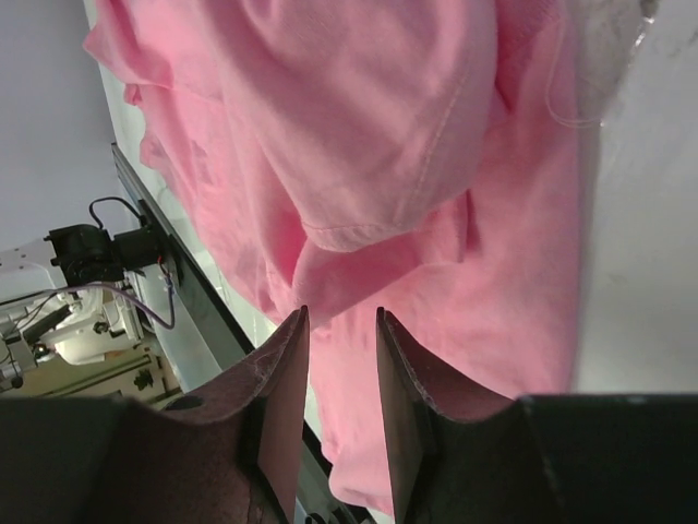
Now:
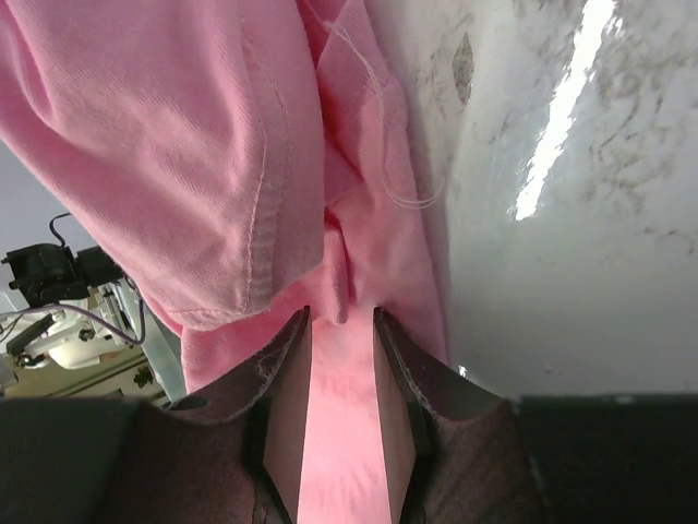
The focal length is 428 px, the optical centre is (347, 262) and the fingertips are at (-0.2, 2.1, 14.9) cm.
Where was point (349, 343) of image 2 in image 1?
[455, 289]
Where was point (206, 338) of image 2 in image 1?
[319, 275]
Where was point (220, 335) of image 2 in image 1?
[331, 273]
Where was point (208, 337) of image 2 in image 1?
[321, 274]
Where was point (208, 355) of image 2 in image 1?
[319, 291]
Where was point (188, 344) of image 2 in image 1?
[301, 279]
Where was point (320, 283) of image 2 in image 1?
[432, 228]
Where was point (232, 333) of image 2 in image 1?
[342, 271]
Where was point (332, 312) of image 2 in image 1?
[446, 254]
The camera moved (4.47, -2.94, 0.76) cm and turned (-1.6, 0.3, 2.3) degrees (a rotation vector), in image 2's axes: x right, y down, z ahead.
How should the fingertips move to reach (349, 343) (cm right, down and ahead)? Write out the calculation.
Match in image 1: (455, 289)
Lens distortion: small
Corrected for the turn = (455, 289) rotated by (1.6, -0.3, -2.3) degrees = (453, 273)
Disparity in x = 453 - 349 = 104 px
Pixels from centre = 453 - 347 = 106 px
Depth = (focal length * move right - pixels from centre * move ahead) / disparity = (428 * 4.47 - 106 * 0.76) / 104 = (1913.16 - 80.56) / 104 = 1832.6 / 104 = 17.6 cm
Right of the camera = (x - centre x) * depth / focal length = (349 - 347) * 17.6 / 428 = 0.1 cm
Down from the camera = (y - centre y) * depth / focal length = (343 - 262) * 17.6 / 428 = 3.3 cm
From the fingertips = (right, down, depth) - fingertips = (0.1, 3.3, 17.6) - (-0.2, 2.1, 14.9) = (0.3, 1.2, 2.7) cm
If I closed now, would that point be between the fingertips? no
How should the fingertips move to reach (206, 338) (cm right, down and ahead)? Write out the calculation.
Match in image 1: (319, 275)
Lens distortion: small
Corrected for the turn = (319, 275) rotated by (1.6, -0.3, -2.3) degrees = (317, 264)
Disparity in x = 317 - 206 = 111 px
Pixels from centre = 317 - 347 = -30 px
Depth = (focal length * move right - pixels from centre * move ahead) / disparity = (428 * 4.47 - (-30) * 0.76) / 111 = (1913.16 - (-22.8)) / 111 = 1935.96 / 111 = 17.4 cm
Right of the camera = (x - centre x) * depth / focal length = (206 - 347) * 17.4 / 428 = -5.7 cm
Down from the camera = (y - centre y) * depth / focal length = (338 - 262) * 17.4 / 428 = 3.1 cm
From the fingertips = (right, down, depth) - fingertips = (-5.7, 3.1, 17.4) - (-0.2, 2.1, 14.9) = (-5.5, 1.0, 2.5) cm
If I closed now, would that point be between the fingertips? no
